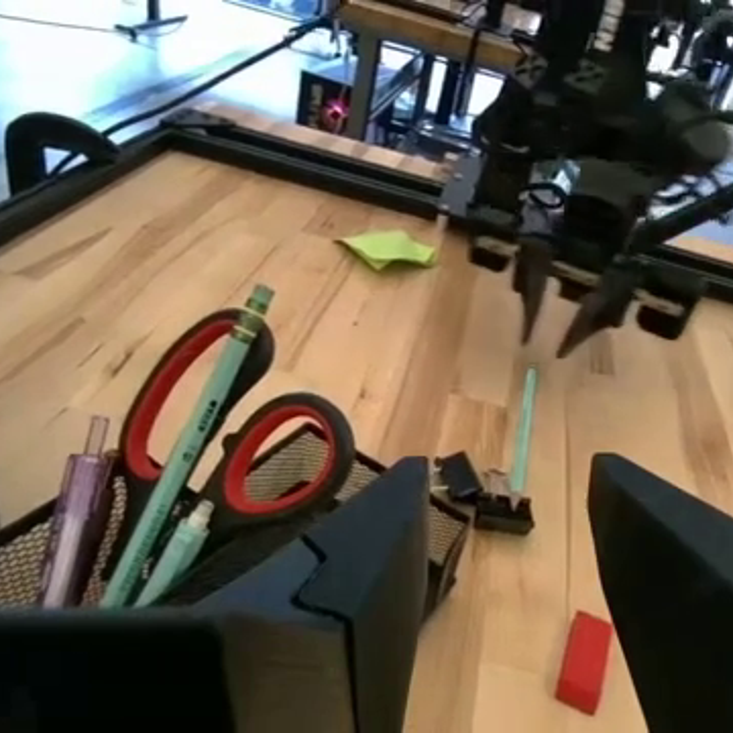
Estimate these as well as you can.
(1) To move the scissors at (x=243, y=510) farther from the middle of the picture, which way would it have to go, right or left? Return JSON.
Solution: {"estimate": "left"}
(2) Turned upside down, would this picture show the scissors on the gripper's left? Return JSON.
Solution: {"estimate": "no"}
